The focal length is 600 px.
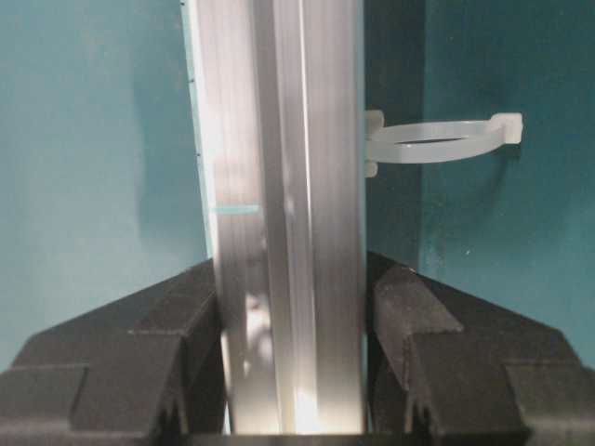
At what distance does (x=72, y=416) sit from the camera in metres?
0.078

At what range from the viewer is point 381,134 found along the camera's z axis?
16.3 cm

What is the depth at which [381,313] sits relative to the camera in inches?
4.53

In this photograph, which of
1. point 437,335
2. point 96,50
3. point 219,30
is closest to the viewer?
point 437,335

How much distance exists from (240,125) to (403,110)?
0.212 feet

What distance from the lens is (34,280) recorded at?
7.15 inches

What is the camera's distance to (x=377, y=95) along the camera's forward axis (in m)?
0.164

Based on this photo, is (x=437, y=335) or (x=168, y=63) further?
(x=168, y=63)

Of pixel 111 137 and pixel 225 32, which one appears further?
pixel 111 137

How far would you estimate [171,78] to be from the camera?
0.162 metres

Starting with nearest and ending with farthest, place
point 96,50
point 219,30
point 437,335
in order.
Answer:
point 437,335 → point 219,30 → point 96,50

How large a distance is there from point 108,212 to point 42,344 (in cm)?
9.2

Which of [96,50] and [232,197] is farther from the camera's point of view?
[96,50]

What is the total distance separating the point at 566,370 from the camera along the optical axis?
3.11 inches

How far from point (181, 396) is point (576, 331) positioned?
0.142m

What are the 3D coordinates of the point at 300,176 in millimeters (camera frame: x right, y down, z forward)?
(1, -11, 121)

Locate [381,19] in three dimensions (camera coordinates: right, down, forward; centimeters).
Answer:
(2.3, -5.5, 15.8)

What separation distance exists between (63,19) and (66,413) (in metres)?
0.114

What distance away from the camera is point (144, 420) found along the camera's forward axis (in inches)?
3.12

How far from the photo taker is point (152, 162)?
0.170m

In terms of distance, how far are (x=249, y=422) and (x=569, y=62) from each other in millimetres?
123

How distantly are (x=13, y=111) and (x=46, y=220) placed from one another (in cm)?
3.2

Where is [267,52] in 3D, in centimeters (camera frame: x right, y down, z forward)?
(-0.5, -3.4, 11.4)
